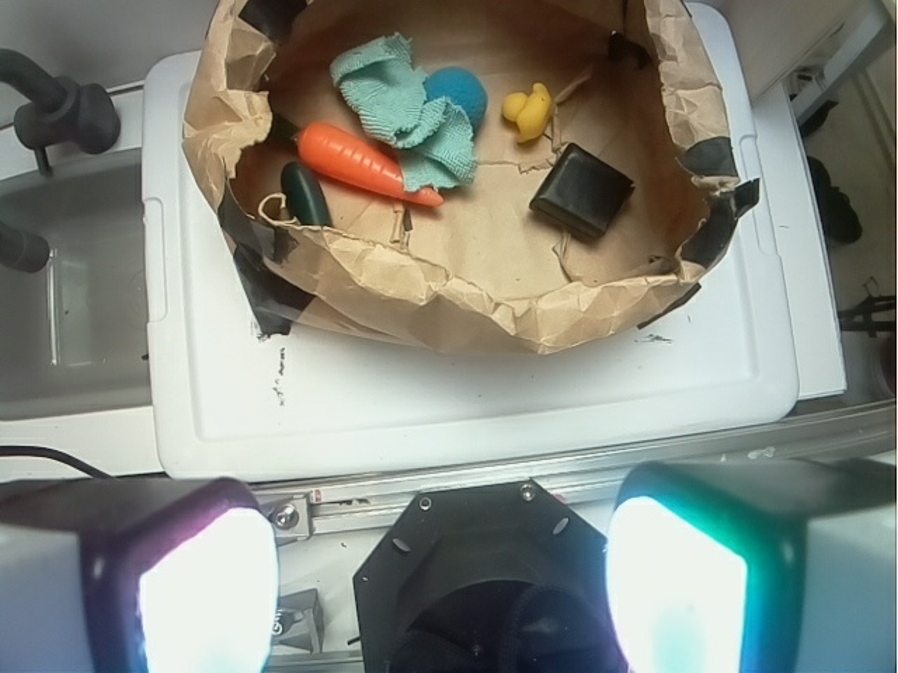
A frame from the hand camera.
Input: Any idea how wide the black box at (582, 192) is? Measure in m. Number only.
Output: 0.049
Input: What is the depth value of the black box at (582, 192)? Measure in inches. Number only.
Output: 10.9
